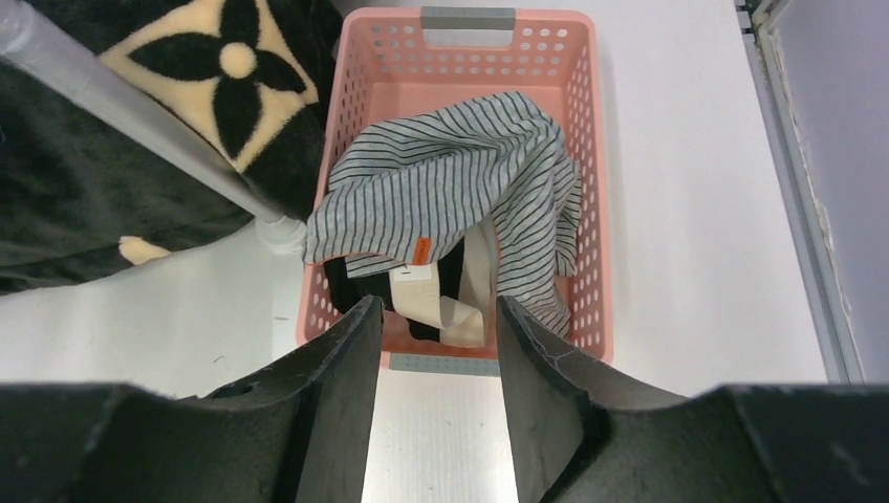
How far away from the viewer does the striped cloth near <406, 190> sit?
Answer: 29.6cm
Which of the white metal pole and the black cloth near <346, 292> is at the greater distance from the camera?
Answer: The black cloth
